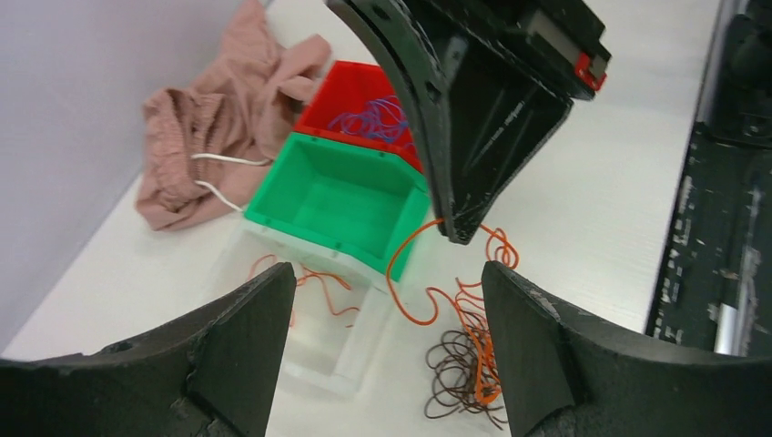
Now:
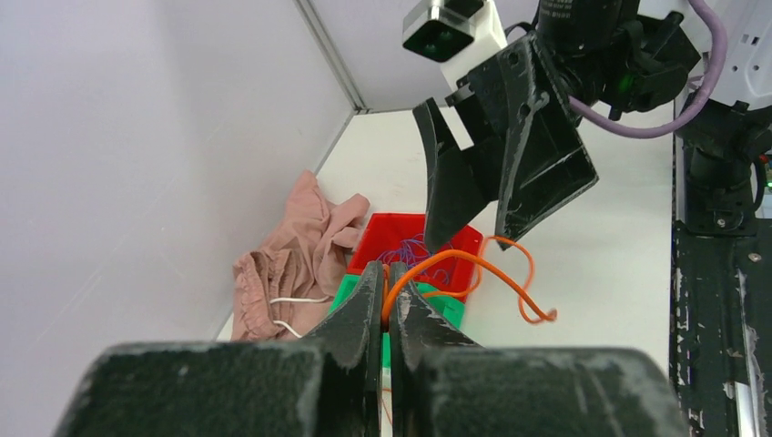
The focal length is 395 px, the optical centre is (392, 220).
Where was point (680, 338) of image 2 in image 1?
[674, 252]
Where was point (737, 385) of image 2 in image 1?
[724, 307]
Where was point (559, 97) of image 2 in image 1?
moved
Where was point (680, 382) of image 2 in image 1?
[664, 299]
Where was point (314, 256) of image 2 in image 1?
[254, 107]
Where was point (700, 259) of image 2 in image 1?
[715, 169]
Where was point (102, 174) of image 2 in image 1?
out of view
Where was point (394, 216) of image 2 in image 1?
[362, 67]
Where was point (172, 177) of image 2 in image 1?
out of view
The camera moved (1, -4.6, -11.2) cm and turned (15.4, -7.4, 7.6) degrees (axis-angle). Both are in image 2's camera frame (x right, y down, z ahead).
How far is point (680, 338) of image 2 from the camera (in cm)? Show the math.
Match in image 1: (674, 252)
Lens distortion: small
Without the rotation = (674, 252) rotated by (-15.4, 7.4, -7.6) degrees = (787, 325)
Parallax in x = 787 − 680 = 107 px
Pixels from centre = 787 − 392 = 395 px
Depth = (focal length × move right − pixels from centre × move ahead) / parallax = (395 × 1 − 395 × (-11.2)) / 107 = (395 − (-4424)) / 107 = 4819 / 107 = 45.0 cm
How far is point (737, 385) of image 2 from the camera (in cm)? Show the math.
Match in image 1: (724, 307)
Lens distortion: small
Without the rotation = (724, 307) rotated by (-15.4, 7.4, -7.6) degrees = (881, 388)
Parallax in x = 881 − 737 = 144 px
Pixels from centre = 881 − 392 = 489 px
Depth = (focal length × move right − pixels from centre × move ahead) / parallax = (395 × 1 − 489 × (-11.2)) / 144 = (395 − (-5476.8)) / 144 = 5871.8 / 144 = 40.8 cm
